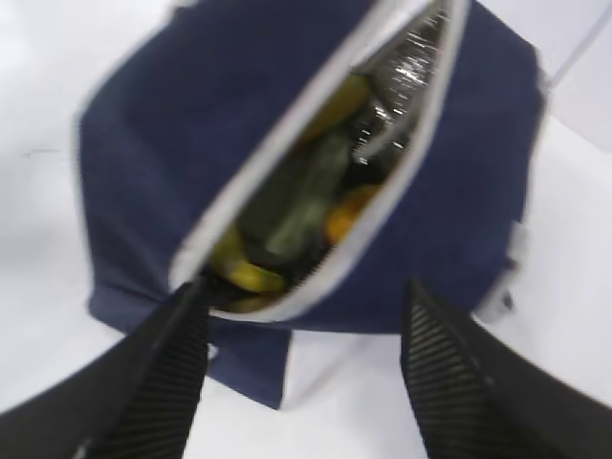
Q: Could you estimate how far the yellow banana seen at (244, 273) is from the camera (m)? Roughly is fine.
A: Seen from the camera, the yellow banana seen at (244, 273) lies at a depth of 0.24 meters.
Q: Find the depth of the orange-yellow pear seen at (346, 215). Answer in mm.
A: The orange-yellow pear seen at (346, 215) sits 325 millimeters from the camera.
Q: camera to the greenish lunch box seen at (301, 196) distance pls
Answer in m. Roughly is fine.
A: From the viewpoint of this photo, the greenish lunch box seen at (301, 196) is 0.31 meters away.
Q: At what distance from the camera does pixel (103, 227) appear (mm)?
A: In this image, the depth of pixel (103, 227) is roughly 179 millimeters.
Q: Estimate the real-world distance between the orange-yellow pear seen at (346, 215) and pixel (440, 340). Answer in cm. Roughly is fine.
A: The straight-line distance between the orange-yellow pear seen at (346, 215) and pixel (440, 340) is 23 centimeters.
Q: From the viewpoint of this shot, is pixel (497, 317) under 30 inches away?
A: yep
